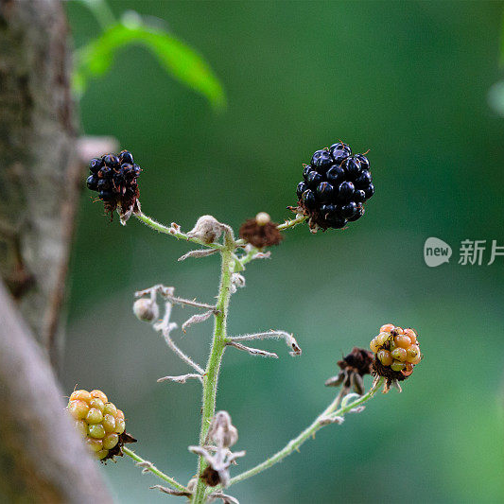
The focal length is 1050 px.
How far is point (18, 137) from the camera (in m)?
0.331
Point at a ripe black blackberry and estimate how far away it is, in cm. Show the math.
Position in the image: (335, 186)
Endpoints: (321, 227), (349, 146)
Apparent span = √((349 - 321)² + (227 - 146)²) = 86 px
Actual span ≈ 1.8 cm
Depth = focal length · actual span / apparent span = 1050 · 1.8 / 86 = 22.0 cm
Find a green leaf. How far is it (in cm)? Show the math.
Position in the image: (159, 47)
Endpoints: (85, 45), (217, 79)
Apparent span = √((217 - 85)² + (79 - 45)²) = 136 px
Actual span ≈ 5.2 cm
Depth = focal length · actual span / apparent span = 1050 · 5.2 / 136 = 40.1 cm
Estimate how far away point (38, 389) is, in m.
0.170
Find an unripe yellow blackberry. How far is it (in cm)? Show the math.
Position in the image: (98, 423)
Endpoints: (77, 391), (120, 455)
Apparent span = √((120 - 77)² + (455 - 391)²) = 77 px
Actual span ≈ 1.6 cm
Depth = focal length · actual span / apparent span = 1050 · 1.6 / 77 = 21.8 cm
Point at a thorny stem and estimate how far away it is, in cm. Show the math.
Position in the image: (310, 431)
Endpoints: (229, 484), (384, 380)
Apparent span = √((384 - 229)² + (484 - 380)²) = 187 px
Actual span ≈ 4.0 cm
Depth = focal length · actual span / apparent span = 1050 · 4.0 / 187 = 22.5 cm
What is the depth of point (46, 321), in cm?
33.8
